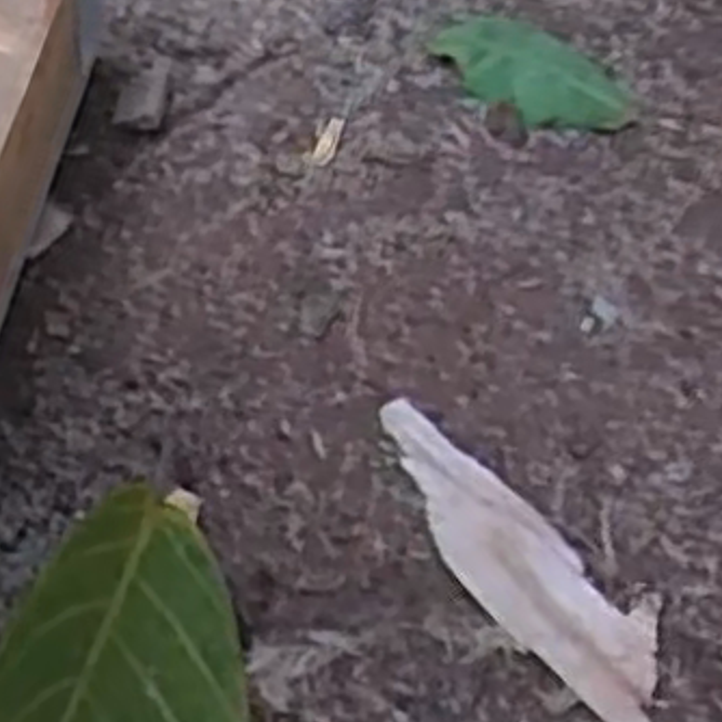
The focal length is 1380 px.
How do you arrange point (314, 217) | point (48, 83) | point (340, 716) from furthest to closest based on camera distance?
1. point (314, 217)
2. point (48, 83)
3. point (340, 716)

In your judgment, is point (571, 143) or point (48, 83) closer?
point (48, 83)

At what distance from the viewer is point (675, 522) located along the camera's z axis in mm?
474

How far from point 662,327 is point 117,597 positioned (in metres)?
0.23

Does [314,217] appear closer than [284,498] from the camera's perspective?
No

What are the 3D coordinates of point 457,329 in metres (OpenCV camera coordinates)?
(0.035, -0.012, 0.509)

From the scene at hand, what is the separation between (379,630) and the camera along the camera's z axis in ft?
1.46

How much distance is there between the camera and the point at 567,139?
55.7cm

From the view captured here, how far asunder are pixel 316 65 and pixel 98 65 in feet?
0.30

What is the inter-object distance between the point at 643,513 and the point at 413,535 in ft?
0.26

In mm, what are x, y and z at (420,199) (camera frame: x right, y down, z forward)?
(23, -63, 539)

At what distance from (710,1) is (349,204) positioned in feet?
0.63

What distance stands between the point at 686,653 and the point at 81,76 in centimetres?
30.4

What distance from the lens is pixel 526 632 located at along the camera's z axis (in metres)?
0.45

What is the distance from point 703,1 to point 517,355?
0.20 meters

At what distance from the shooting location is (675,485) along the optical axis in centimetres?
48.2

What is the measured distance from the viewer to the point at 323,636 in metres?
0.44

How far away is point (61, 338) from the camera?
49.3cm

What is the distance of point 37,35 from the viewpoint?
0.47 m

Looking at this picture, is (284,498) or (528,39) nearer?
(284,498)

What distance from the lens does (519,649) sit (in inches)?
17.47

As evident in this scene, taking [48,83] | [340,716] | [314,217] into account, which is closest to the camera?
[340,716]

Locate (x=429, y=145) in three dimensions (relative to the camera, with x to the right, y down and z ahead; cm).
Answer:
(2.7, -8.6, 55.2)
